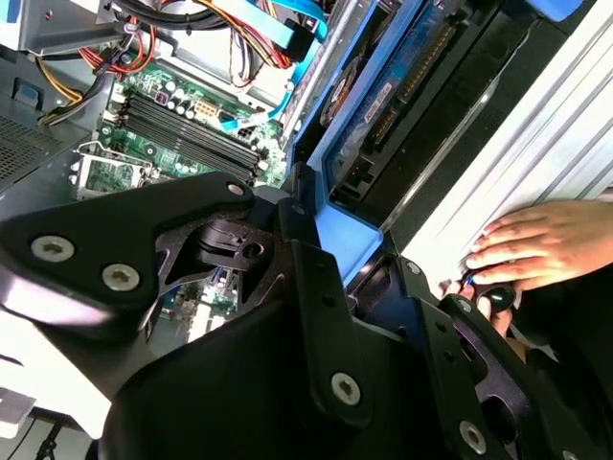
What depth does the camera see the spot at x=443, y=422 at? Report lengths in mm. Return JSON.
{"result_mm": 69}
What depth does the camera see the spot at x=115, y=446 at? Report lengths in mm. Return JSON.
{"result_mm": 50}
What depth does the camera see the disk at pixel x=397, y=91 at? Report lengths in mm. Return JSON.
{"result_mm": 127}
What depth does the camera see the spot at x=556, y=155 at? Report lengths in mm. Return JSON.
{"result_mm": 409}
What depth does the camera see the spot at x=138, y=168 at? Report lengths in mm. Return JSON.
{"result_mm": 379}
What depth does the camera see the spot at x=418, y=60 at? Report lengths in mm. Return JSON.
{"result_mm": 121}
